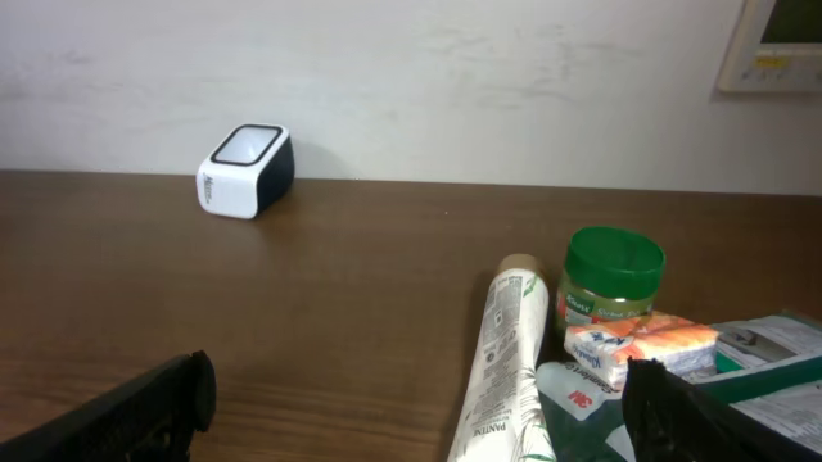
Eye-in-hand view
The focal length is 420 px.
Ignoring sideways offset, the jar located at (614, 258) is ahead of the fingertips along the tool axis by 188 mm.
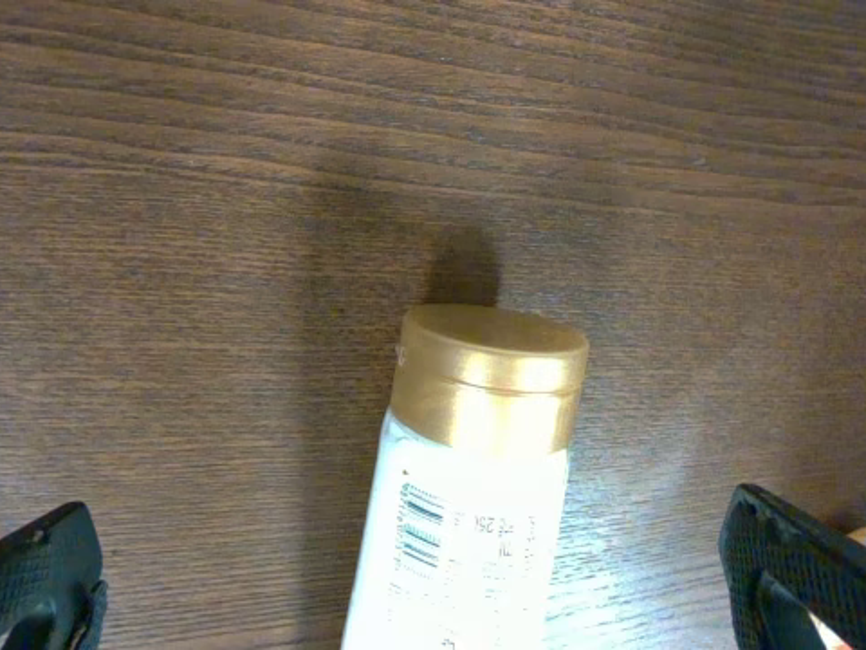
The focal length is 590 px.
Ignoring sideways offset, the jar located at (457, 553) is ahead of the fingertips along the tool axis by 34 mm.
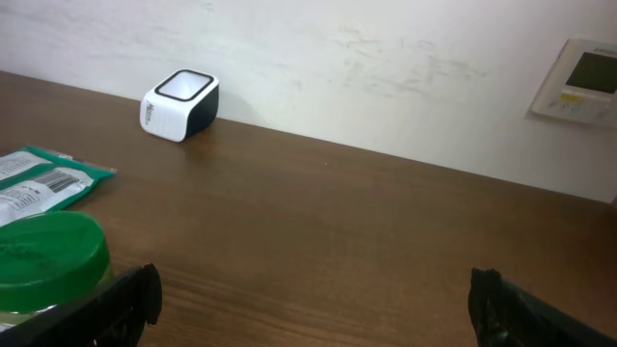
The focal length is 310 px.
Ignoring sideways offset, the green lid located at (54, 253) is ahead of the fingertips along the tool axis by 80 mm.
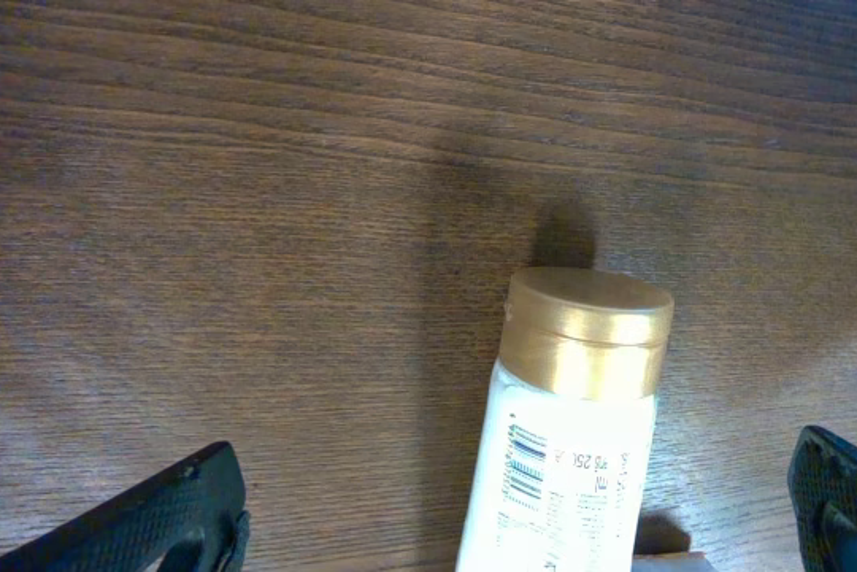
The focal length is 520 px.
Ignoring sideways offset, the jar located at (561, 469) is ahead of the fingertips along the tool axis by 35 mm.
